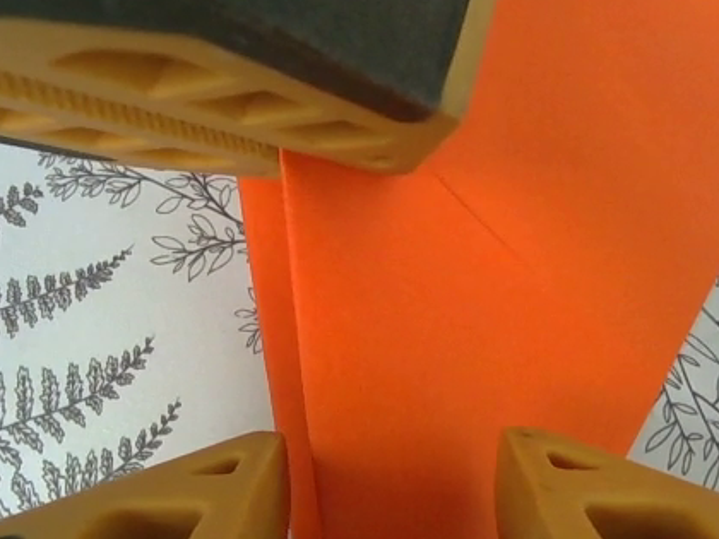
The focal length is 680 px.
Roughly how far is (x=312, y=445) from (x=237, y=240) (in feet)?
0.153

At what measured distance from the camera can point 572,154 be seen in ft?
0.377

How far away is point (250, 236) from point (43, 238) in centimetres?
4.1

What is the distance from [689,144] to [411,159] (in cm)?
7.4

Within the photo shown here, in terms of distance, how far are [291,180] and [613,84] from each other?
2.55 inches

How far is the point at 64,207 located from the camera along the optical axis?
0.436 feet

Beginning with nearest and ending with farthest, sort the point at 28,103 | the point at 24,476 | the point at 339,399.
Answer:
the point at 28,103 < the point at 339,399 < the point at 24,476

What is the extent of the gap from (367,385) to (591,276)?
0.144 feet

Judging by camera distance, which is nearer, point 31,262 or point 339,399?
point 339,399

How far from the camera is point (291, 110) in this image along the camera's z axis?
0.061 meters

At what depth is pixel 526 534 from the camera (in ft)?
0.253

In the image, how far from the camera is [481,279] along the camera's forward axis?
10.7cm

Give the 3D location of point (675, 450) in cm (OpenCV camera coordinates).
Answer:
(5.6, 3.2, 11.9)

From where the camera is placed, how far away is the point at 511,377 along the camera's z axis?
0.108 m

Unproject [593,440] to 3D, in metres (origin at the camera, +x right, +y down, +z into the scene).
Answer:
(0.040, 0.029, 0.115)

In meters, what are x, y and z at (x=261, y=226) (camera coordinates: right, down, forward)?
(-0.018, -0.008, 0.124)

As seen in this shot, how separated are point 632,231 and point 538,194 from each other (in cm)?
2.0

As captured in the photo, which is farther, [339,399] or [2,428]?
[2,428]

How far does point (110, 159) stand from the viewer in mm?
87

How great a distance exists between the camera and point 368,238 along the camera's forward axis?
0.329 ft

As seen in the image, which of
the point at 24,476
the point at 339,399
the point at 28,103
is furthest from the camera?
the point at 24,476

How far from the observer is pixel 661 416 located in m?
0.120
